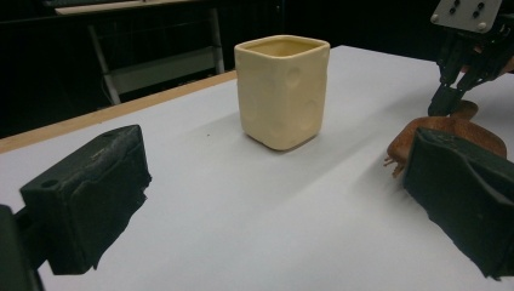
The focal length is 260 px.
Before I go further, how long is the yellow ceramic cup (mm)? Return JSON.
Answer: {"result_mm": 138}
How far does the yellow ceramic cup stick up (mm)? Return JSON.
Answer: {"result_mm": 109}
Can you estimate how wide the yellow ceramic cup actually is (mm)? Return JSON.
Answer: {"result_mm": 96}
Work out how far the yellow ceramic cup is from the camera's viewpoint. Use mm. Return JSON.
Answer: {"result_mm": 250}
